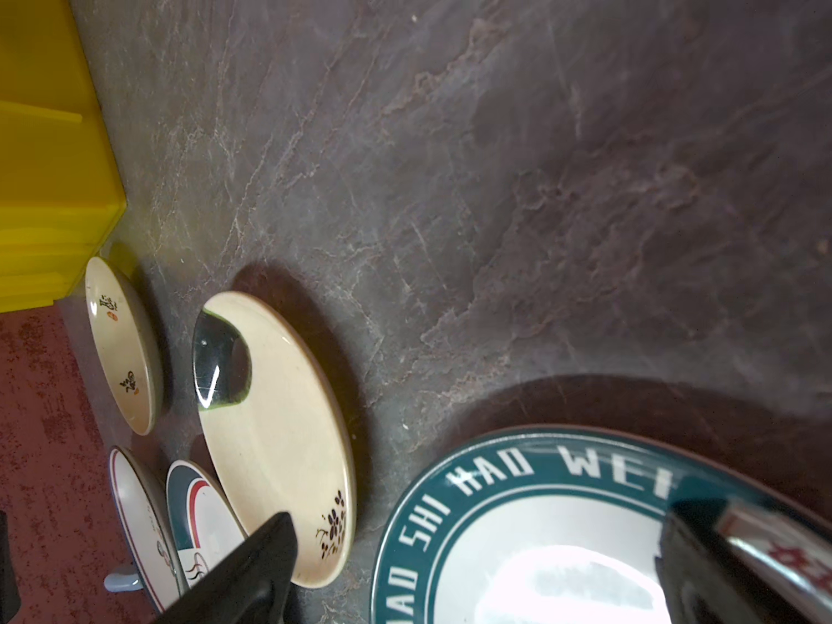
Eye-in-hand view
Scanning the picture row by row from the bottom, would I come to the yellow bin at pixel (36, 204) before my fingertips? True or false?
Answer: false
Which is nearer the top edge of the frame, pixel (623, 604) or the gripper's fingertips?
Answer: the gripper's fingertips
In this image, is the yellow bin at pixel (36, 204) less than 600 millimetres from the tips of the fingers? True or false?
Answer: true
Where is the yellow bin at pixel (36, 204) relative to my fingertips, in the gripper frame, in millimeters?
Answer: 297 millimetres left, 41 millimetres up, 205 millimetres forward
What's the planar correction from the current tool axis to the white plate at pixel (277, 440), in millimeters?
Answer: 113 millimetres left, 69 millimetres down
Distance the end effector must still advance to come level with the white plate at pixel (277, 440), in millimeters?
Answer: 108 millimetres
